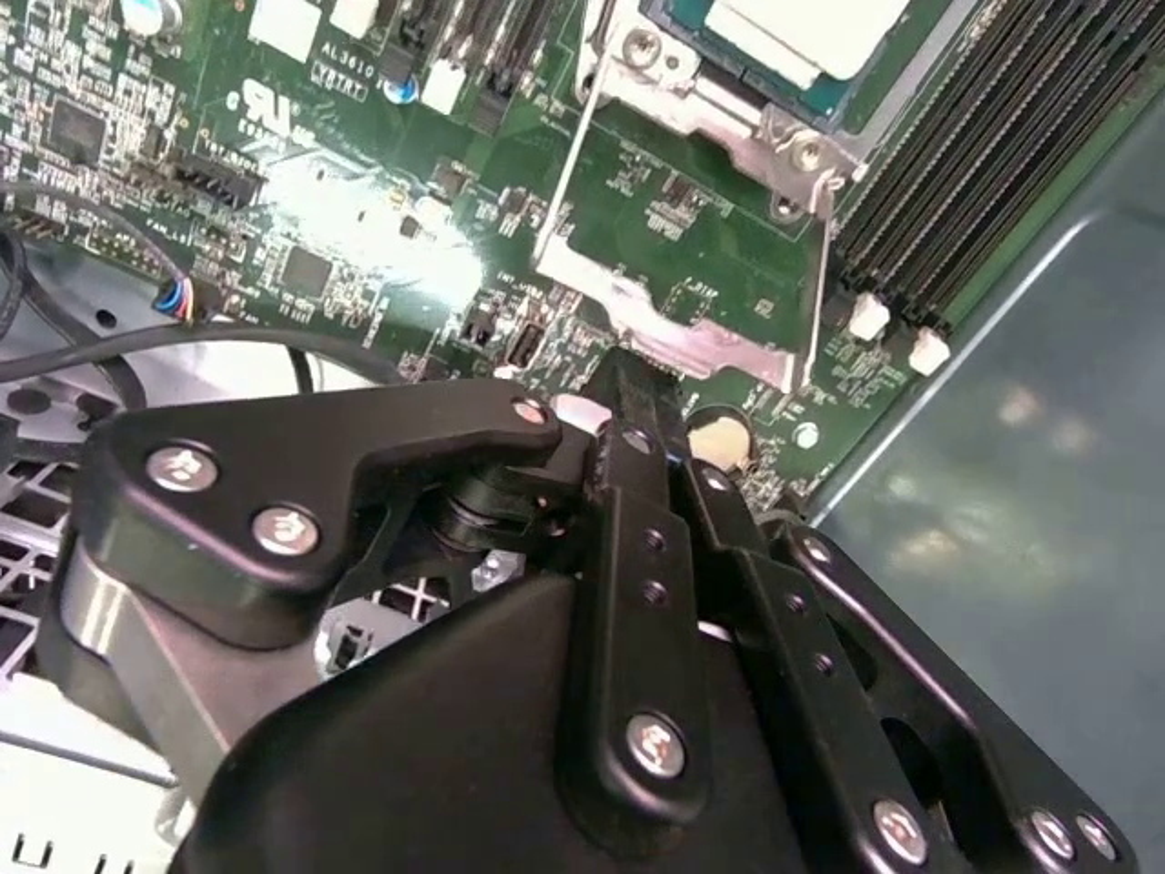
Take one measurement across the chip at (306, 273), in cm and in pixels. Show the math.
Actual size ≈ 1.1 cm
Endpoints: (286, 264), (327, 284)
Apparent size = √((327 - 286)² + (284 - 264)²) = 46 px
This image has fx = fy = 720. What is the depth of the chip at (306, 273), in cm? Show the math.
Depth = focal length × actual size / apparent size = 720 × 1.1 / 46 = 17.2 cm
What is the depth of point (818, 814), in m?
0.067
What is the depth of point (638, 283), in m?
0.193
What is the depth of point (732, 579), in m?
0.100
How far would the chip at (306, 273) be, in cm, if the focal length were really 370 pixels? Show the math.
Depth = focal length × actual size / apparent size = 370 × 1.1 / 46 = 8.8 cm
